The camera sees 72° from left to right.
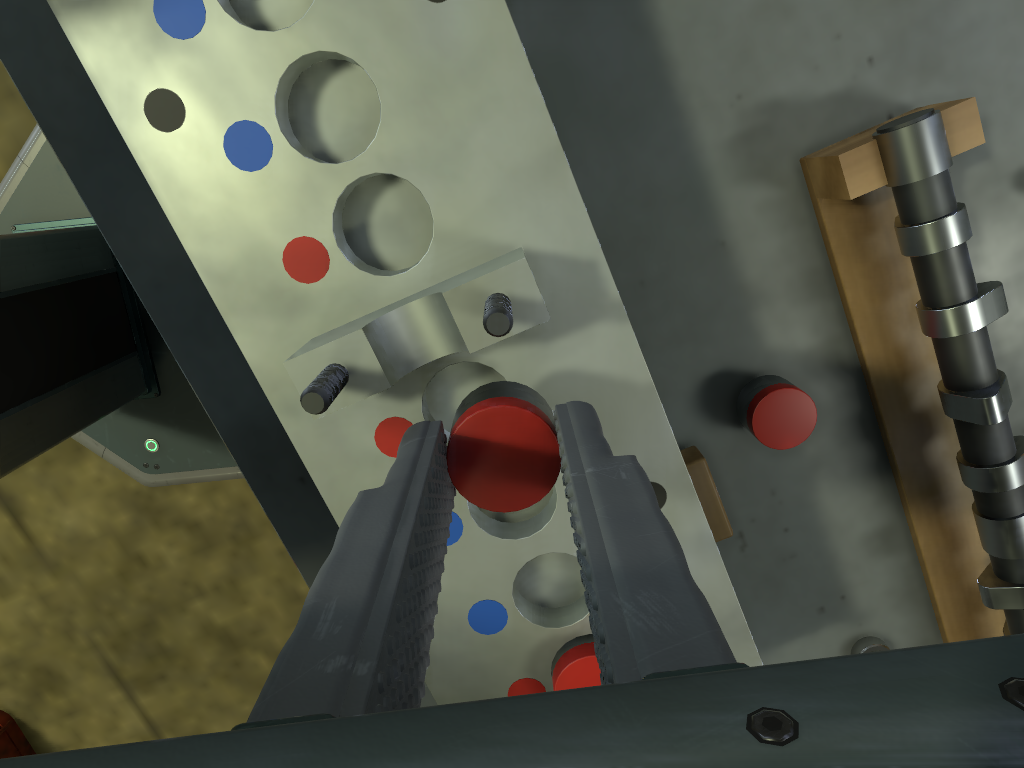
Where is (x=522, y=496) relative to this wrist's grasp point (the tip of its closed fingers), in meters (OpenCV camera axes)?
(0.005, 0.013, -0.006)

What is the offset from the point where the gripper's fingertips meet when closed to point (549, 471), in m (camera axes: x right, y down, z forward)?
(0.013, 0.006, -0.008)

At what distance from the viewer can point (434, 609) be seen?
149 millimetres

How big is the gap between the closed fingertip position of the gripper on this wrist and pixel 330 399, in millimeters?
52

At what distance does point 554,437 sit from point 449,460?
0.03 meters

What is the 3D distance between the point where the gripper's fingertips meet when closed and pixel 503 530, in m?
0.08

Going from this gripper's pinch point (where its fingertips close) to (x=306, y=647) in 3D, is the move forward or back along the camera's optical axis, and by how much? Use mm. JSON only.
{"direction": "back", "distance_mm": 101}

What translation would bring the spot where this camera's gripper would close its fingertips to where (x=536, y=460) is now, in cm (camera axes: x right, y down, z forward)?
(0.9, 0.2, -0.9)

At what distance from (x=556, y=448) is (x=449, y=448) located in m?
0.03

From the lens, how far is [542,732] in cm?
6.9

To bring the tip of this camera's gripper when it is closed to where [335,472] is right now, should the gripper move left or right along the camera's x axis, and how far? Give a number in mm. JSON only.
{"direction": "left", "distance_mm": 63}

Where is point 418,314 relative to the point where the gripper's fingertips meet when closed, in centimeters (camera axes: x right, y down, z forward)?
(-2.7, -4.1, 1.5)

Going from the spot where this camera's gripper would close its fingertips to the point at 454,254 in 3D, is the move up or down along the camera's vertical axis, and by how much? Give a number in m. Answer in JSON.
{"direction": "up", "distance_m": 0.064}

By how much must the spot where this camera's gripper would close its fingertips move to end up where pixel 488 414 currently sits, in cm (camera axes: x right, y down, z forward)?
(-0.4, -1.1, -1.3)

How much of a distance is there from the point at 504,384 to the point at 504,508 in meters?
0.04

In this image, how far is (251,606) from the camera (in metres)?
1.40

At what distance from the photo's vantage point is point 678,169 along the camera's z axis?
341 millimetres

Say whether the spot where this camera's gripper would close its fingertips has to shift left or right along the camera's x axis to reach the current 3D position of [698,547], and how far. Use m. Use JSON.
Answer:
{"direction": "right", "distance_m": 0.075}

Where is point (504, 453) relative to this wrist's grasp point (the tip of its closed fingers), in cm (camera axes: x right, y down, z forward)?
(0.0, 0.0, -1.0)

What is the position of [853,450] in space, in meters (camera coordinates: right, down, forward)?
(0.188, 0.037, 0.384)
